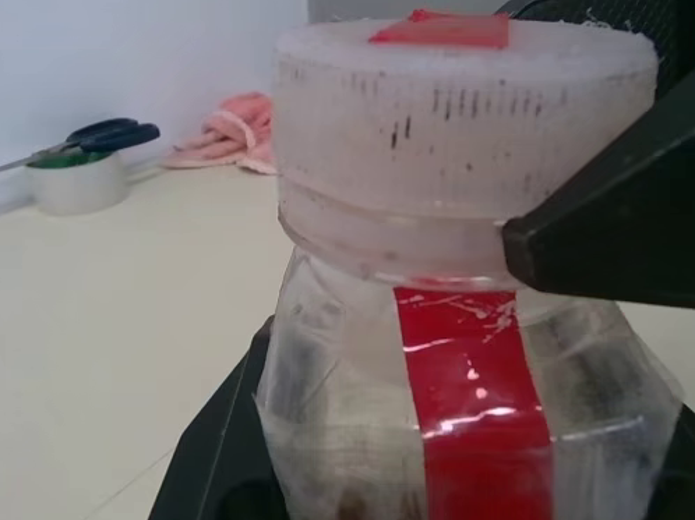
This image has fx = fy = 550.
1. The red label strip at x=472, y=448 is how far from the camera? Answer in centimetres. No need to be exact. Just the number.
5
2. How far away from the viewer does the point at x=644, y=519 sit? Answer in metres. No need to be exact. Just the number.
0.06
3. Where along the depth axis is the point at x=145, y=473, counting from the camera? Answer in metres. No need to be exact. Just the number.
0.25
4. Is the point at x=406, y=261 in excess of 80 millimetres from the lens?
no
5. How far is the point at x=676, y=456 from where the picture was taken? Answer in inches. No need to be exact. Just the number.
2
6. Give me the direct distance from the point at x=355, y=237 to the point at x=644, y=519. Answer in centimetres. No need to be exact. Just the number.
4
